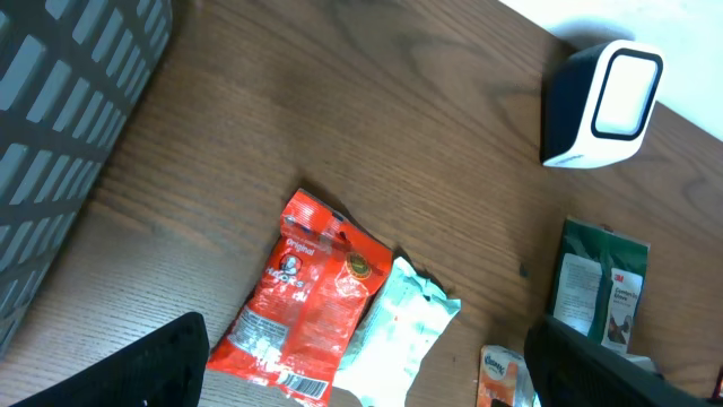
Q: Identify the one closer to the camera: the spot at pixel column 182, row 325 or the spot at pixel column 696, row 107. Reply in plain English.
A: Going with the spot at pixel column 182, row 325.
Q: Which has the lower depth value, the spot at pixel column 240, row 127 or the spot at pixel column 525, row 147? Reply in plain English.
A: The spot at pixel column 240, row 127, by the look of it.
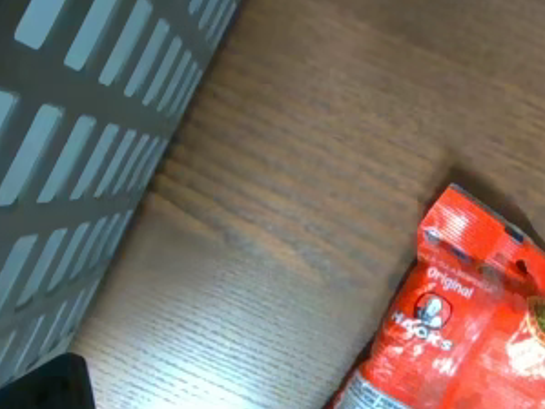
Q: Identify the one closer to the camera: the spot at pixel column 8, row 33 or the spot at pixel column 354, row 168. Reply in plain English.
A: Going with the spot at pixel column 8, row 33.
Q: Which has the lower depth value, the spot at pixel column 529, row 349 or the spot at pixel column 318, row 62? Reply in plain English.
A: The spot at pixel column 529, row 349, by the look of it.
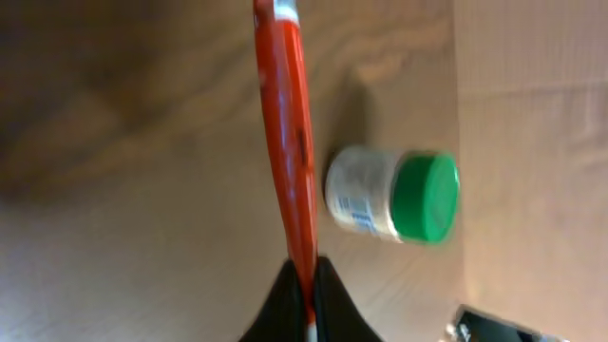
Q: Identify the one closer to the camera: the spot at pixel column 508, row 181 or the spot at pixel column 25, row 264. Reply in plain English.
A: Going with the spot at pixel column 25, row 264.
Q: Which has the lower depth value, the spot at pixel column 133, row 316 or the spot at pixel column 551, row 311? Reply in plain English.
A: The spot at pixel column 133, row 316, by the look of it.
